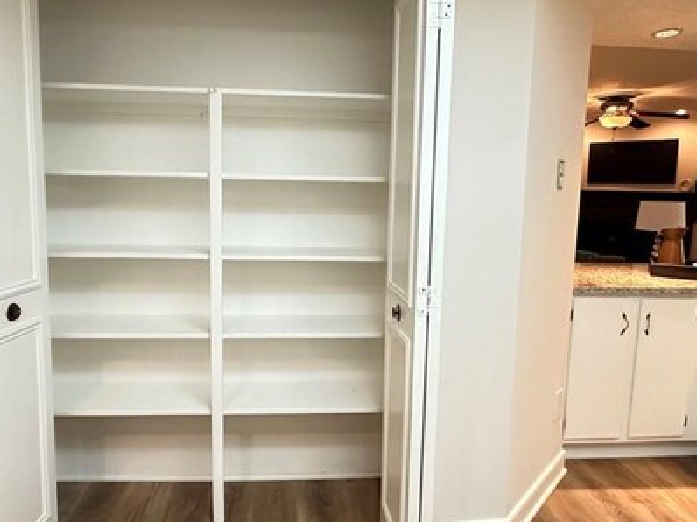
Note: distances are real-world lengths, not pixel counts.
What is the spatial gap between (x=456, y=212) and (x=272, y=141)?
939 millimetres

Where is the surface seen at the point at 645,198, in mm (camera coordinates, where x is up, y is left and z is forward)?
(784, -3656, 6387)

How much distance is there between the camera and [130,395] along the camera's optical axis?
225 cm

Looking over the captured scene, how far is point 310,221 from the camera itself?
2.37 metres

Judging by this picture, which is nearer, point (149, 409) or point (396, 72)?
point (396, 72)

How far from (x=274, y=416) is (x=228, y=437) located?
10.0 inches

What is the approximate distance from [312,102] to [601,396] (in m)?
2.14

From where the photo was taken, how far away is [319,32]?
2273mm

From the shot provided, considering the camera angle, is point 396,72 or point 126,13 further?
point 126,13

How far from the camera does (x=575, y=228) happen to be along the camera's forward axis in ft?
8.06

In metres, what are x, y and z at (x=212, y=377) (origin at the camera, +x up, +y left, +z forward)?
(-0.49, 0.58, 2.09)

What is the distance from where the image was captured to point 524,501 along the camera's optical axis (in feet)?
7.47

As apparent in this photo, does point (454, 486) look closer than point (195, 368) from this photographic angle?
Yes

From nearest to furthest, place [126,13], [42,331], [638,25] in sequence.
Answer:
[42,331] → [126,13] → [638,25]

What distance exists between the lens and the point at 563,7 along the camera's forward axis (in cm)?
203

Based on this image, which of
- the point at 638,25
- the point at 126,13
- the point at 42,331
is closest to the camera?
the point at 42,331

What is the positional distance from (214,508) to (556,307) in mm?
1756

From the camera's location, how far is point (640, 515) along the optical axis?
240 cm

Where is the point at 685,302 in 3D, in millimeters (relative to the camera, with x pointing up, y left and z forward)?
(-210, -1763, 2742)

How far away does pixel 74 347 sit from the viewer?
91.8 inches

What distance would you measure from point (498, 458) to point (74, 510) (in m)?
1.87

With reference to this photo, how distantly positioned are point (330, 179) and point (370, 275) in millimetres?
582

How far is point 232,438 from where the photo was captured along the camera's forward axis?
2497 millimetres
